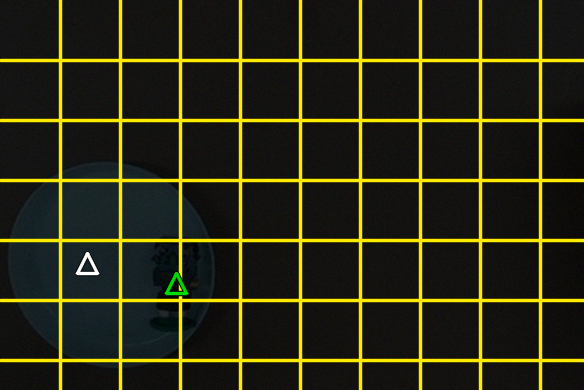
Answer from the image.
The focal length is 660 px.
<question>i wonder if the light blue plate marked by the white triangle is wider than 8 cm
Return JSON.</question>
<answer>{"result": true}</answer>
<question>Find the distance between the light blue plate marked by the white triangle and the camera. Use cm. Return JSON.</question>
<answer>{"result_cm": 59.3}</answer>
